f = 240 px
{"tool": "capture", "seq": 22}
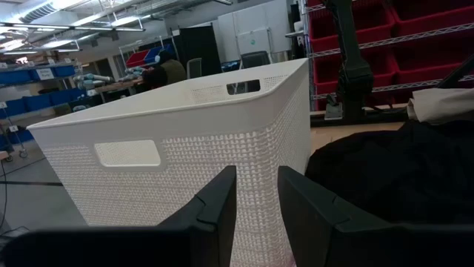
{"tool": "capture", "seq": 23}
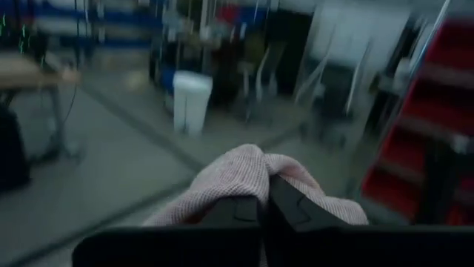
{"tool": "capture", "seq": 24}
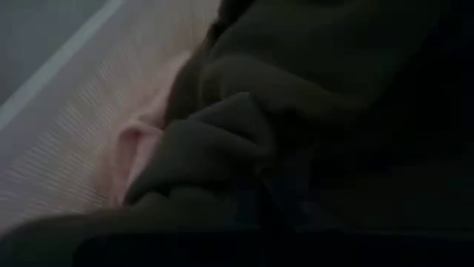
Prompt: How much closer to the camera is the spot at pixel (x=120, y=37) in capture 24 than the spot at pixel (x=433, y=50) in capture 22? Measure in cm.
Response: 164

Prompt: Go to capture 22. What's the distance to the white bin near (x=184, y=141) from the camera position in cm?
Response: 17

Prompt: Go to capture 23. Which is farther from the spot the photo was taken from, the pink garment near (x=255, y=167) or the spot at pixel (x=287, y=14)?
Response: spot at pixel (x=287, y=14)

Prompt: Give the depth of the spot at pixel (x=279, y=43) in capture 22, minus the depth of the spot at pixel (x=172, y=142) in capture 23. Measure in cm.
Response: 116

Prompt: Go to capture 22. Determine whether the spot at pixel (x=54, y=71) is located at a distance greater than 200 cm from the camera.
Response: yes

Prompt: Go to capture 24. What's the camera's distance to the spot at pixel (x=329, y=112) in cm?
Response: 11

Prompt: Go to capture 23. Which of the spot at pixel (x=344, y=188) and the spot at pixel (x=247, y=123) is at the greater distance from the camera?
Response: spot at pixel (x=247, y=123)

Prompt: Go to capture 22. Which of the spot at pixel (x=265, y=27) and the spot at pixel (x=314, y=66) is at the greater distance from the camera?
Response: spot at pixel (x=265, y=27)

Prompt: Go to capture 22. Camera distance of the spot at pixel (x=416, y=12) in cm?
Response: 178

